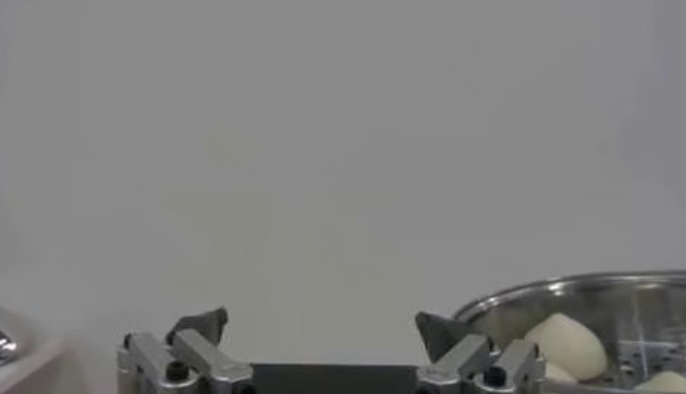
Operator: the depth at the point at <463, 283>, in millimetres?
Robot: The camera is 678 millimetres from the point at <463, 283>.
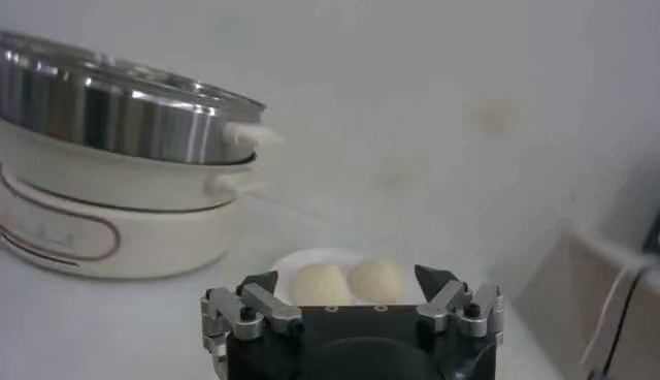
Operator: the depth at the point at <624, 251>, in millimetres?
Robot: The camera is 665 millimetres from the point at <624, 251>.
